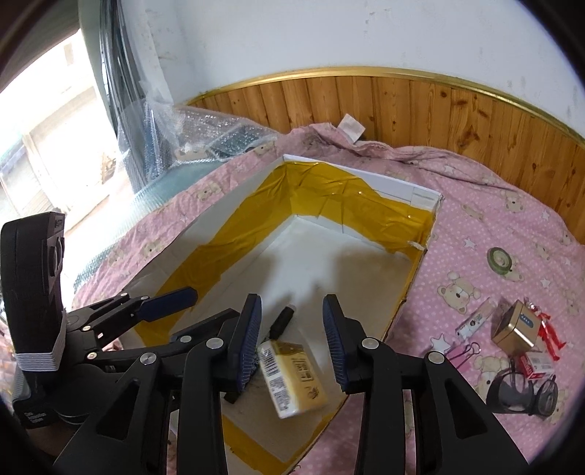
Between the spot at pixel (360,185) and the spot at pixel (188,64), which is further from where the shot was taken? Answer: The spot at pixel (188,64) is deeper.
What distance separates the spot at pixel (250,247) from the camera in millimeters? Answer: The camera is 333 mm from the spot at pixel (250,247).
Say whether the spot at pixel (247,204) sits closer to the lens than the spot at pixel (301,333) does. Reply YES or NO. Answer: NO
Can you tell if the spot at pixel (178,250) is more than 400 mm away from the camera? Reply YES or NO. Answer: NO
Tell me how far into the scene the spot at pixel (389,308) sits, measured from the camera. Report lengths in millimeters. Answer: It's 247 mm away.
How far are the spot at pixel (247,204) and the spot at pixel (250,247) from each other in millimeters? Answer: Estimated: 70 mm.
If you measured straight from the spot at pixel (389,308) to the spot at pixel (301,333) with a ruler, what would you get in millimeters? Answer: I'd say 112 mm.
